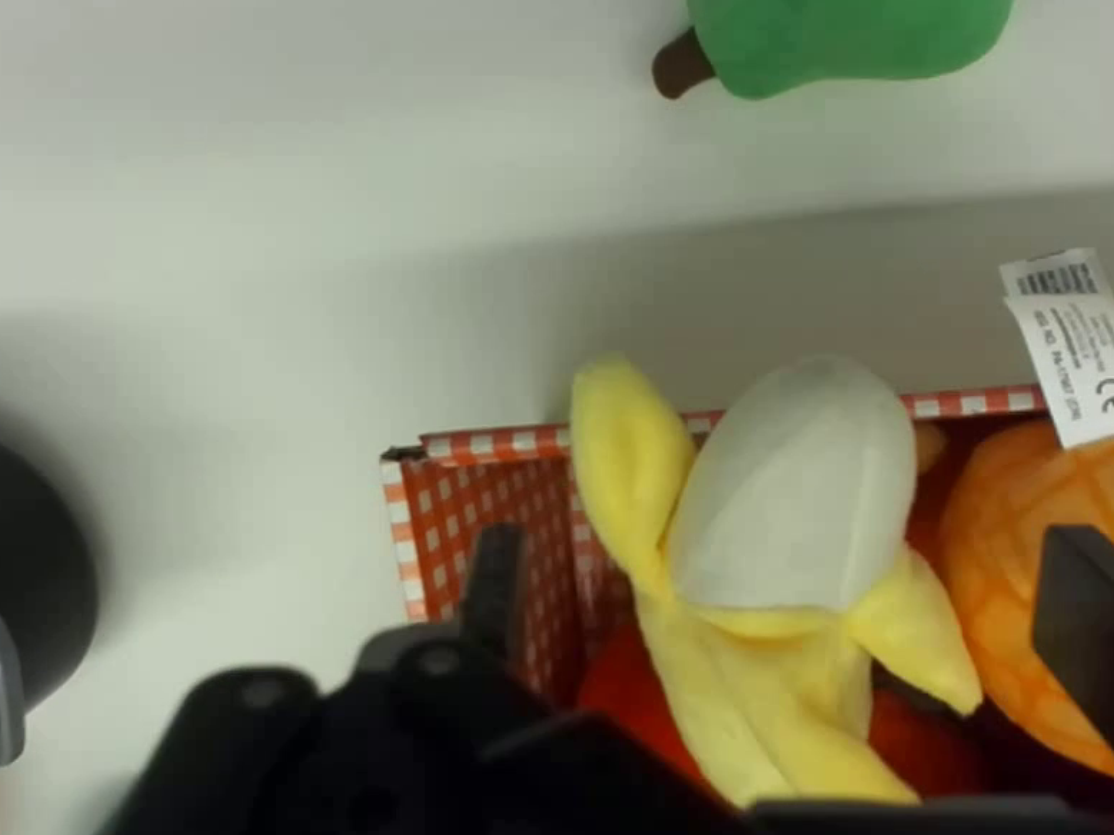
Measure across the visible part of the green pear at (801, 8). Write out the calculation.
Physical size ≈ 8.7 cm
Opposite edges: (685, 8), (1011, 8)
Size in the image = 1011 - 685 = 326 px
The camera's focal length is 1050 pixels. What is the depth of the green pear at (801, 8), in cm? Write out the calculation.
Distance from the camera = focal length × physical size / size in the image = 1050 × 8.7 / 326 = 28.0 cm
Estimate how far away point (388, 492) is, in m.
0.269
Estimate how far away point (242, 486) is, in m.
0.380
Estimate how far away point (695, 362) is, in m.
0.352
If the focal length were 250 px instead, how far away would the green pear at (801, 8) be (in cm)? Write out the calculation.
Distance from the camera = focal length × physical size / size in the image = 250 × 8.7 / 326 = 6.7 cm
